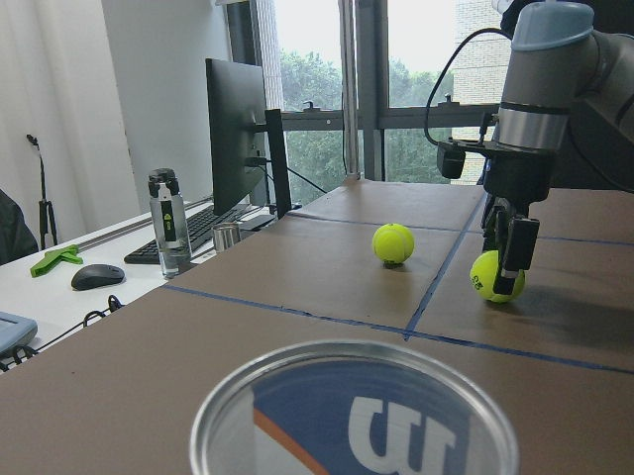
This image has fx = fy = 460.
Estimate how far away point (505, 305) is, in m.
0.601
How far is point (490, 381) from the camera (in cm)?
45.5
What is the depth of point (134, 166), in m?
2.302
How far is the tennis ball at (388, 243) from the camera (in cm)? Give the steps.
Actual span ~ 6.6 cm
Edge pixels: (372, 243), (414, 243)
Span in the image = 414 - 372 = 42 px
Depth = focal length * actual span / span in the image = 460 * 6.6 / 42 = 72.3 cm
